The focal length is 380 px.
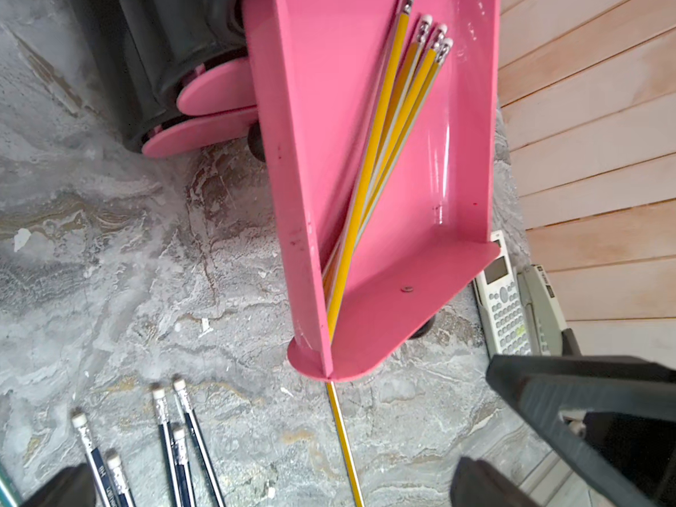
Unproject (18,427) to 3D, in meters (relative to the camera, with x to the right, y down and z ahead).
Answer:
(-0.164, 0.084, 0.171)

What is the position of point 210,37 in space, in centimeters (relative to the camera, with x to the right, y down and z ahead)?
(-5.0, -7.8, 14.3)

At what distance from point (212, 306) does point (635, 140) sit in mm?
585

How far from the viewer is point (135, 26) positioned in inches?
6.18

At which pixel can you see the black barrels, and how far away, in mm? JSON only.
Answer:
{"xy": [126, 506], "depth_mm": 197}

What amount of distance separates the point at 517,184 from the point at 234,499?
1.968 feet

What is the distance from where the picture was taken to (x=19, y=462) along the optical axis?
0.17 meters

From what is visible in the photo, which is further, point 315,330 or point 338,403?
point 338,403

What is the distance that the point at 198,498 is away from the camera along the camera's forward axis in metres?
0.23

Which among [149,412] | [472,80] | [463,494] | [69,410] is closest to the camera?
[463,494]

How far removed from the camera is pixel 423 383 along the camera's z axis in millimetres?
401

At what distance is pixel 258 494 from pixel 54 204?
22.1cm

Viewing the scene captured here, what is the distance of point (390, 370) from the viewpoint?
0.37 meters

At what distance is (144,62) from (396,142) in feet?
0.44

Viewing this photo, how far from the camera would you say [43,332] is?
184 mm

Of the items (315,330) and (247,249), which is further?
(247,249)

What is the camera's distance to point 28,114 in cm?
19.2

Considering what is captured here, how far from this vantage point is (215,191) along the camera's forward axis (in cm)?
26.9
